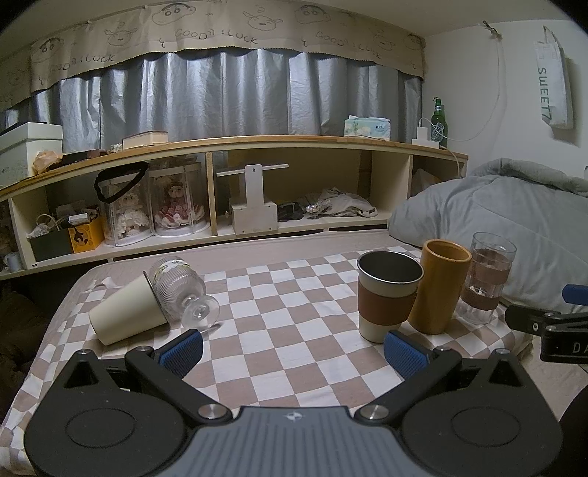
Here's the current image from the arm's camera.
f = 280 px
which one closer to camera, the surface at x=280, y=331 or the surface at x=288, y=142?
The surface at x=280, y=331 is closest.
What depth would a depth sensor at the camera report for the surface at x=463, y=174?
Estimated at 99.6 centimeters.
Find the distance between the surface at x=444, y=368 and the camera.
7.7 centimeters from the camera.
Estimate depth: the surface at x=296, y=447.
That's 4.9 centimeters.
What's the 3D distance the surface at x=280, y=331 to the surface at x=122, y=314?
Looks like 21.9 centimeters.
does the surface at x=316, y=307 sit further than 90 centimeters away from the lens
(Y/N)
N.
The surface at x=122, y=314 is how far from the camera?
It's about 31.0 centimeters away.
